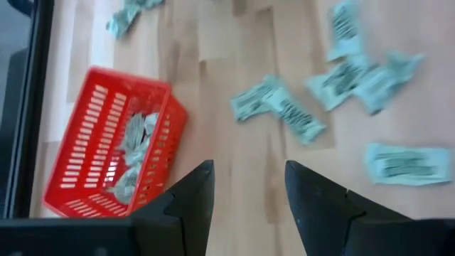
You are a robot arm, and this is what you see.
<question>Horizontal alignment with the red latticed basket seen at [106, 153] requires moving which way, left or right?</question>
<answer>Should be left.</answer>
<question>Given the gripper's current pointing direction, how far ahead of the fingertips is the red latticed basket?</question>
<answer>Around 15.3 cm forward.</answer>
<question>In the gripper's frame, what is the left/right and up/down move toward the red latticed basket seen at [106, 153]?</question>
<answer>Move 15.9 cm left and 6.5 cm down.</answer>
